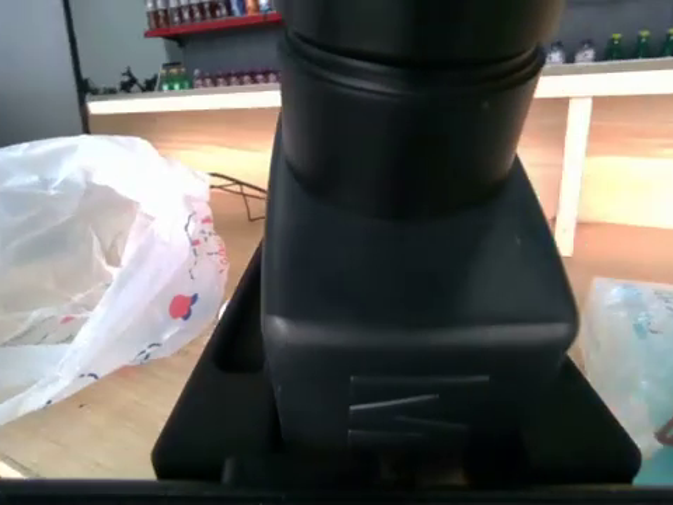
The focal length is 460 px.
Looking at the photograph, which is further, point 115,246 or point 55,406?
point 115,246

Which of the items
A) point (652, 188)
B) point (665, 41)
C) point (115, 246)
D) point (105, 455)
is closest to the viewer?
point (105, 455)

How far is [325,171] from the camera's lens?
63 mm

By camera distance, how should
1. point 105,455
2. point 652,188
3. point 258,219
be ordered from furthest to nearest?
point 258,219, point 652,188, point 105,455

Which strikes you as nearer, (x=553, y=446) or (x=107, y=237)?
(x=553, y=446)

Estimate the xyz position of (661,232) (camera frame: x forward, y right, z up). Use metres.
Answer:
(0.445, 0.319, 0.020)

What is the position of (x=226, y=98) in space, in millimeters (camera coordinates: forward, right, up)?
(606, -146, 204)

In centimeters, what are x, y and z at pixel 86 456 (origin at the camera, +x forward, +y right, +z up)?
(27.8, -15.3, -12.5)

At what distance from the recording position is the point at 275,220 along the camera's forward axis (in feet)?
0.216

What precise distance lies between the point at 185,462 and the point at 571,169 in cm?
41.3

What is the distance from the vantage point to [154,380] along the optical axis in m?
0.337

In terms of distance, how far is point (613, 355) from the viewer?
23.7 centimetres

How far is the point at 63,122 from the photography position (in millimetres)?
715

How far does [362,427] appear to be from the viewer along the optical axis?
0.217 ft

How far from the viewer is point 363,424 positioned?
0.066 metres

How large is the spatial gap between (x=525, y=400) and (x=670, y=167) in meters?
0.483

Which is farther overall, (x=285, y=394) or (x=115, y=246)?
(x=115, y=246)

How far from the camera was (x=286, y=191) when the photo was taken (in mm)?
68

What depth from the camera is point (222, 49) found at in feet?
6.636

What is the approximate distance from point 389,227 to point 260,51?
2124mm

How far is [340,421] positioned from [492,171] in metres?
0.041

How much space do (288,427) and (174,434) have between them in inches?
0.71

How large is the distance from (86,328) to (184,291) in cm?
9.1
